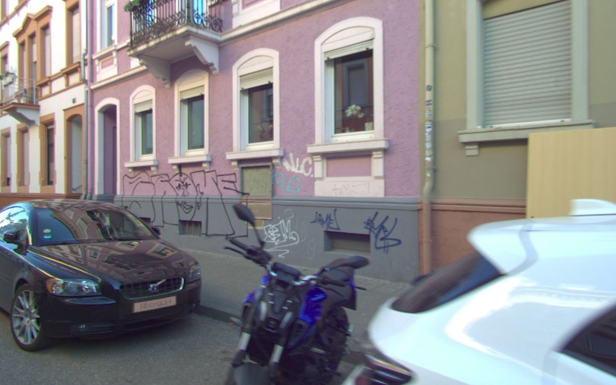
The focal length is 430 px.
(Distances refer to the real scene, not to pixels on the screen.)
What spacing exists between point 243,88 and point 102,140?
653 centimetres

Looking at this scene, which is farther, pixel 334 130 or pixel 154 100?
pixel 154 100

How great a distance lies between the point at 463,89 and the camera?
18.1ft

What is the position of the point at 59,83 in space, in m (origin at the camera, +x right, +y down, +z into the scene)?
(-8.59, -3.69, 14.39)

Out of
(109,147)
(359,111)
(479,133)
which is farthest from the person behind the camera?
(109,147)

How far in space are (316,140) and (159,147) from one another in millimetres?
4850

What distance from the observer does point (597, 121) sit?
4544mm

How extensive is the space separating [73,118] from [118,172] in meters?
2.88

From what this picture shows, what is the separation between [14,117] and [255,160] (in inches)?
600

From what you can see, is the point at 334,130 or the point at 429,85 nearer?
the point at 429,85

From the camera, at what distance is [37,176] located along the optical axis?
1588cm

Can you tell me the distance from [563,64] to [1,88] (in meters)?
22.3

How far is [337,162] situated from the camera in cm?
688

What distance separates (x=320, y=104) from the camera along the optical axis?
6997mm

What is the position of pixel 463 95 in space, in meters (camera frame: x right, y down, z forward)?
(2.01, -1.22, 5.53)

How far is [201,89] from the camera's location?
913 centimetres

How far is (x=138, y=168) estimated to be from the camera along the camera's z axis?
35.8 ft

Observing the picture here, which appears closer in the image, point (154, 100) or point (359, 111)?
point (359, 111)

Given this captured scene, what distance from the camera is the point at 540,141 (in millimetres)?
4825

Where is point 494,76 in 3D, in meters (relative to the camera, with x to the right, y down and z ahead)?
(2.36, -1.43, 5.42)

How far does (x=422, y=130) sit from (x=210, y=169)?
4.75 meters

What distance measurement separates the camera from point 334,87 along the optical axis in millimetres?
7062

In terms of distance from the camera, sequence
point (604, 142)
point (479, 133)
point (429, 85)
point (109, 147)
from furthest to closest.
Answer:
point (109, 147)
point (429, 85)
point (479, 133)
point (604, 142)
